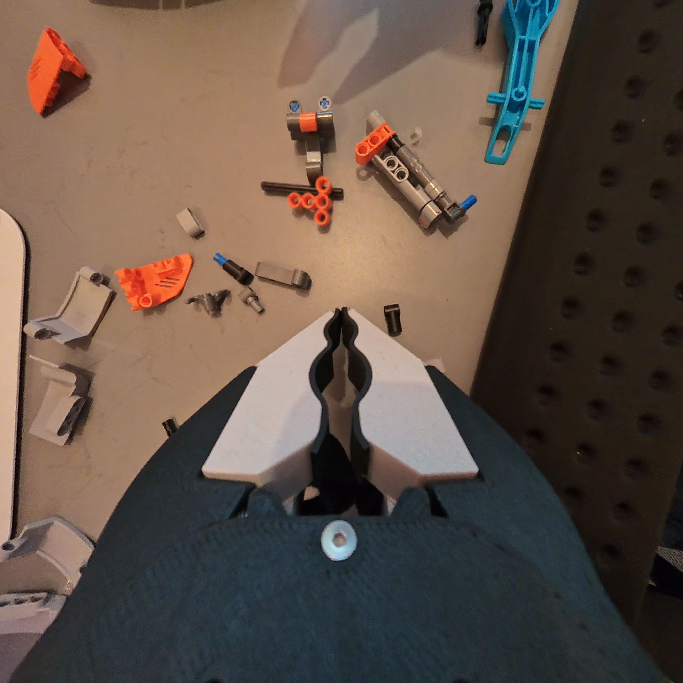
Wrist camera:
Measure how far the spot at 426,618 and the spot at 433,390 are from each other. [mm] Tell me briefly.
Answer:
About 53 mm.
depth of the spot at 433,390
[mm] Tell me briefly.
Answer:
Approximately 85 mm.
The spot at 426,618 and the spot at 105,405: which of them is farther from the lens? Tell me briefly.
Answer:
Farther: the spot at 105,405
